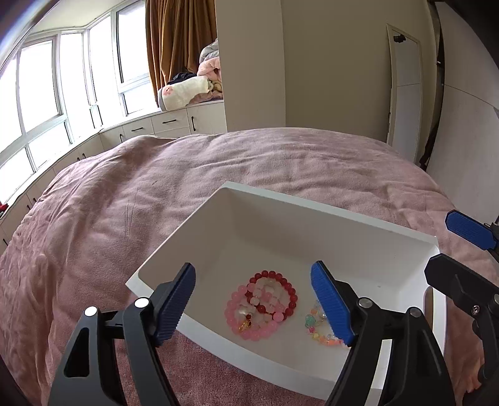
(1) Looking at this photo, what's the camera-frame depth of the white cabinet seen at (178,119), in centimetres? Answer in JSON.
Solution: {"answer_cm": 138.3}
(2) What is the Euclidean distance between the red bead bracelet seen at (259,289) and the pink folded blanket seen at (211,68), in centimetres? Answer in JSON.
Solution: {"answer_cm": 158.7}
